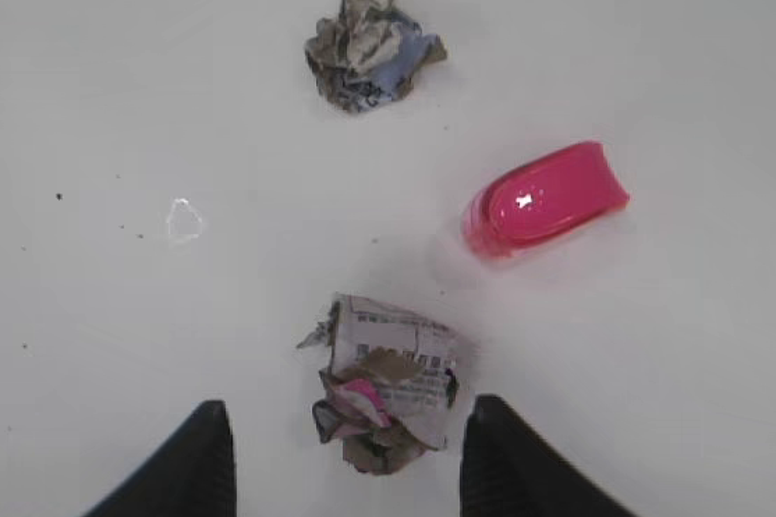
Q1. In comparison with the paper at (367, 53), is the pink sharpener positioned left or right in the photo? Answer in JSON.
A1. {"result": "right"}

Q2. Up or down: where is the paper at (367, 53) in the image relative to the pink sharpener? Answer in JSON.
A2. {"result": "up"}

